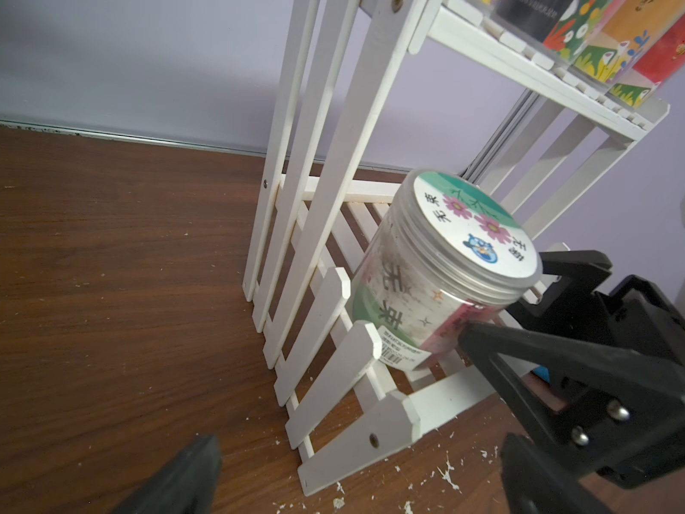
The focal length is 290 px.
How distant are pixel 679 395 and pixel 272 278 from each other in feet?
0.768

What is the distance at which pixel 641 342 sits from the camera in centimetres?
13.1

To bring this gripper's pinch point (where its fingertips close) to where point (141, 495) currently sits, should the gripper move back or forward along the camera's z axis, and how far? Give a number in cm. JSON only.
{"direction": "back", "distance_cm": 2.6}

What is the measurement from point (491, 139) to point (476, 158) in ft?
0.187

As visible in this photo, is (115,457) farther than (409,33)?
Yes

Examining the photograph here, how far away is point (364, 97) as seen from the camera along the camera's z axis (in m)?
0.125

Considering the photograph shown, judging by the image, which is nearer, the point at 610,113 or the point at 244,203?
the point at 610,113

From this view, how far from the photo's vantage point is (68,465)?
0.630 ft

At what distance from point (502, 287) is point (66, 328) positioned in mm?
329

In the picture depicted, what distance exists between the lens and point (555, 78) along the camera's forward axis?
153 mm

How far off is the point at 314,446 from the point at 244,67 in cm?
49.8

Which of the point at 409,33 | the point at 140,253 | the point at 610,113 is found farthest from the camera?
the point at 140,253

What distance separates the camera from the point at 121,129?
42.6cm

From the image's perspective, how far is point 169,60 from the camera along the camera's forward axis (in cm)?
42.9

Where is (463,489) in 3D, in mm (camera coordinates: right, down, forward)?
(122, 218, 270)

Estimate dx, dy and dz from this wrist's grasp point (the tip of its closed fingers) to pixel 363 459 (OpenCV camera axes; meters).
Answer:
(0.008, 0.044, 0.056)

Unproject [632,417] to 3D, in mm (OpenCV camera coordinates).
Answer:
(115, 59, 106)

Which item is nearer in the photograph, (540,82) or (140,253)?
(540,82)

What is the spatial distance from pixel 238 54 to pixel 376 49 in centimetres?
42.9

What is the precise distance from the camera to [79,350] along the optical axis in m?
0.238

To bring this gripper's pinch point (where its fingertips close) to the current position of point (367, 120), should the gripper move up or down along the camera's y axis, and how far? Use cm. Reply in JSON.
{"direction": "up", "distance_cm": 11.1}

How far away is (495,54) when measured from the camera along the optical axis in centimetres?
12.8

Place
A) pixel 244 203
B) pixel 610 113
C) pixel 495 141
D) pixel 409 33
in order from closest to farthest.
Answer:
1. pixel 409 33
2. pixel 610 113
3. pixel 244 203
4. pixel 495 141

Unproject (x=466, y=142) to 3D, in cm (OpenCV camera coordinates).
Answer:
(33.3, -28.1, 78.0)

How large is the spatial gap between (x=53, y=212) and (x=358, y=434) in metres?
0.370

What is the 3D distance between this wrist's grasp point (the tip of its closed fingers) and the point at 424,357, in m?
0.089

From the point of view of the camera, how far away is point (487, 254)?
134mm
